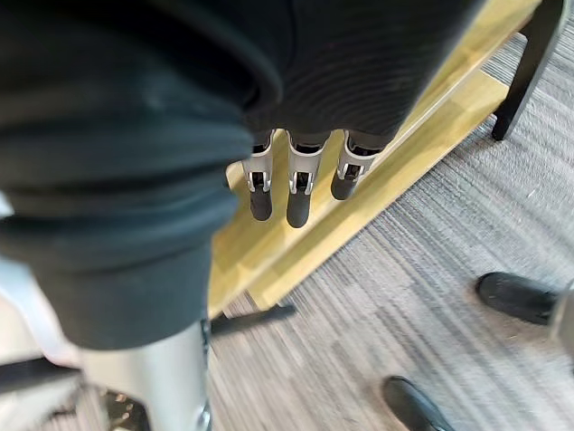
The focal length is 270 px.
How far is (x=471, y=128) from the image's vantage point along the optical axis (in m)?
0.449

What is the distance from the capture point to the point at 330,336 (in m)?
0.574

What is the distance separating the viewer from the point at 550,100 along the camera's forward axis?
480mm

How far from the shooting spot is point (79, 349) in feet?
0.169

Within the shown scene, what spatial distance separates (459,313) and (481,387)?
0.120 metres

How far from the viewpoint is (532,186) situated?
471mm

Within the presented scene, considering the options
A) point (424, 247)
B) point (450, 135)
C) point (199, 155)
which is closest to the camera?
point (199, 155)

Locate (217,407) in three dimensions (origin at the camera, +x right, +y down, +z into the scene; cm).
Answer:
(-17.6, 48.5, 66.9)

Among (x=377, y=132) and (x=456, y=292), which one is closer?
(x=377, y=132)

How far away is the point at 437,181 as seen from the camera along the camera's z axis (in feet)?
1.748

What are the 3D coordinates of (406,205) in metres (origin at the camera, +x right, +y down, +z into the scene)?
(0.235, -0.018, 0.550)

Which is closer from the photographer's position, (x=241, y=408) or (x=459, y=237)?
(x=459, y=237)

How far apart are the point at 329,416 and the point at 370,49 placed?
670mm

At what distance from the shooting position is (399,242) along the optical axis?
1.788 feet

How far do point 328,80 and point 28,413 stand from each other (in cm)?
32.8

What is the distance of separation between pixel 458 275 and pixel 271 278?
341mm

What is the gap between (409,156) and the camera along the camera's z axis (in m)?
0.468

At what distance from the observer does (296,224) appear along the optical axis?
190 mm

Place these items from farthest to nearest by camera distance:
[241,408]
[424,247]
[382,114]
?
[241,408], [424,247], [382,114]

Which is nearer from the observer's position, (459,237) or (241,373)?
(459,237)

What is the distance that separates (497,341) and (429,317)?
0.339 ft

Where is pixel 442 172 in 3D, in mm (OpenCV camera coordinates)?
(293, -80, 531)

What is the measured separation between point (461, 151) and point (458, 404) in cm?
44.6
